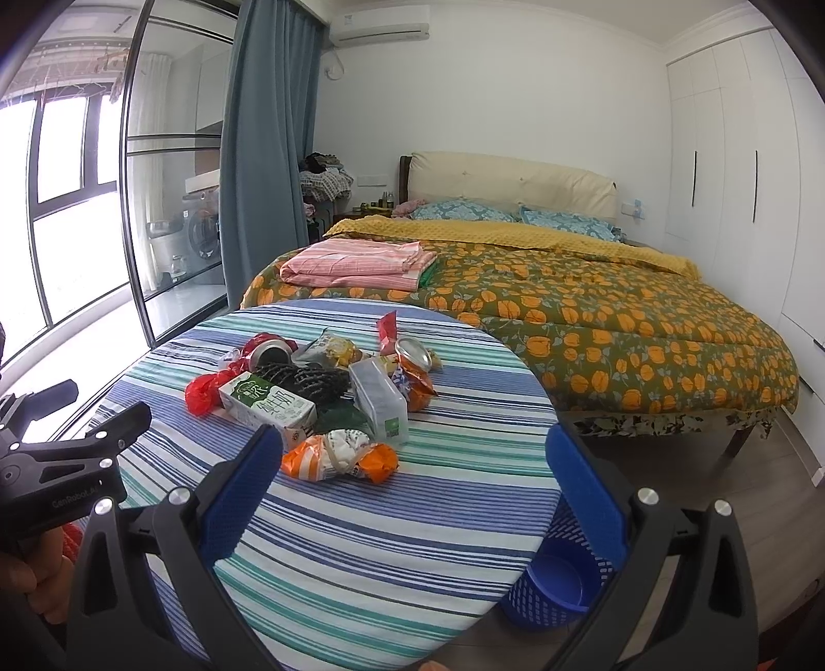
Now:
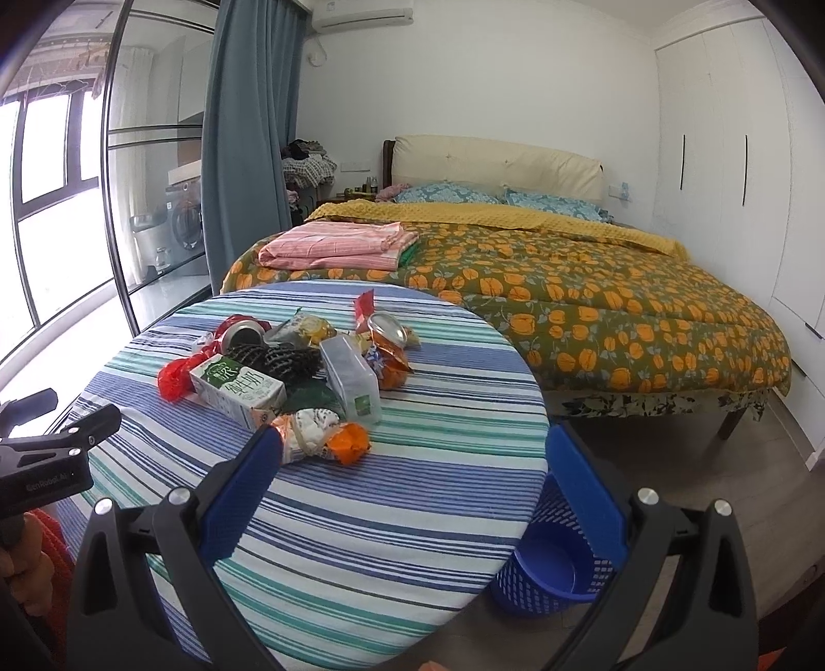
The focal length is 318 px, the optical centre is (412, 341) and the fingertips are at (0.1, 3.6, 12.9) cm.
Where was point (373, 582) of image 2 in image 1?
[401, 591]
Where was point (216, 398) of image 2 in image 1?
[247, 416]
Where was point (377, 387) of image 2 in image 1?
[406, 410]
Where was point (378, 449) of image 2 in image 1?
[406, 468]
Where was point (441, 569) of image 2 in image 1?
[465, 579]
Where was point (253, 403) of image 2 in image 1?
[286, 422]
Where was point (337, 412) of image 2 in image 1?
[367, 433]
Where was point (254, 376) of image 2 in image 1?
[285, 395]
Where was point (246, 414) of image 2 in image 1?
[279, 433]
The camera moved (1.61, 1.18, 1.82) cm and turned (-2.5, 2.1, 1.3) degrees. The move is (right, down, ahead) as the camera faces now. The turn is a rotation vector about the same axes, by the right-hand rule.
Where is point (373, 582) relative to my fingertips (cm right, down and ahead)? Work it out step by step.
Same point in image 1: (401, 591)
Lens distortion: too large to triangulate
Depth by eye: about 16.4 cm
Right of the camera: about -2.6 cm
Down from the camera: about 15.9 cm
From the fingertips = (right, down, depth) - fingertips = (-2.6, 15.9, 16.4) - (0.1, 3.6, 12.9) = (-2.7, 12.3, 3.5) cm
Is that point where the fingertips would close? no
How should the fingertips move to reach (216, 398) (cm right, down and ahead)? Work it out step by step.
Same point in image 1: (247, 416)
Lens distortion: too large to triangulate
Depth by eye: about 28.6 cm
Right of the camera: about -20.6 cm
Down from the camera: about 6.0 cm
From the fingertips = (right, down, depth) - fingertips = (-20.6, 6.0, 28.6) - (0.1, 3.6, 12.9) = (-20.7, 2.4, 15.7) cm
Is that point where the fingertips would close? no
